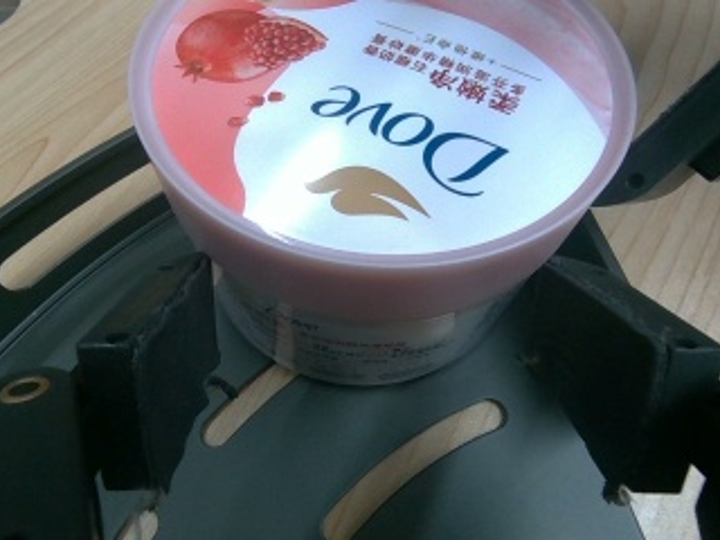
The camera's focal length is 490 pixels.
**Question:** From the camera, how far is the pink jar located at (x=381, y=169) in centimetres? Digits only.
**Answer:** 8.4

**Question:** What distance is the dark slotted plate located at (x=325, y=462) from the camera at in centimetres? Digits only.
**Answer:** 12.7

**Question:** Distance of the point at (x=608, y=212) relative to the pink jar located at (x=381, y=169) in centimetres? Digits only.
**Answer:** 11.7

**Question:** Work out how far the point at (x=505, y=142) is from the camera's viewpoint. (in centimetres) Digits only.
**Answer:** 8.7

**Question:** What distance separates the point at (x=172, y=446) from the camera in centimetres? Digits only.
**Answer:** 7.4

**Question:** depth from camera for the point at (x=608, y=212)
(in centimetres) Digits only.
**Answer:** 17.0

